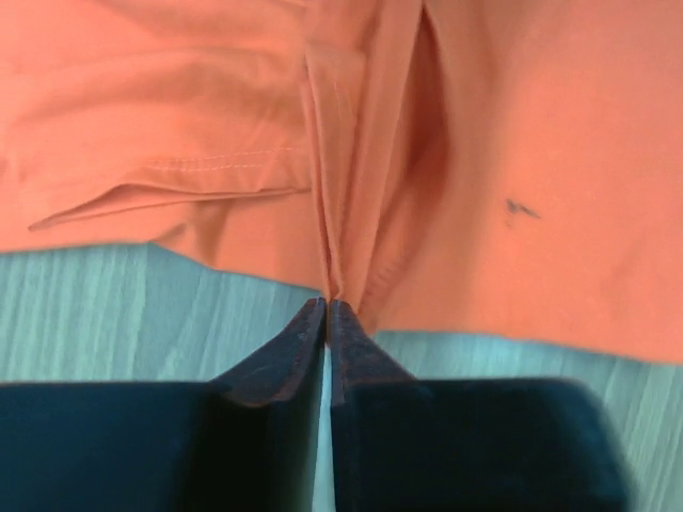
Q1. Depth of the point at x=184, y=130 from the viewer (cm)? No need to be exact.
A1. Approximately 20 cm.

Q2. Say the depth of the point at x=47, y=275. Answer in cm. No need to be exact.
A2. Approximately 22 cm.

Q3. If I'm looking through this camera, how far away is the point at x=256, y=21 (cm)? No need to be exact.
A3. Approximately 18 cm.

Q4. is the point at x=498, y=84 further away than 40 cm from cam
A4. No.

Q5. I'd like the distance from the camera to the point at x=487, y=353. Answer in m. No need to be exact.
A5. Approximately 0.21 m.

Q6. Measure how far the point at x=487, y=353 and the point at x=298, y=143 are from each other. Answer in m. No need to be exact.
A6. Approximately 0.14 m.

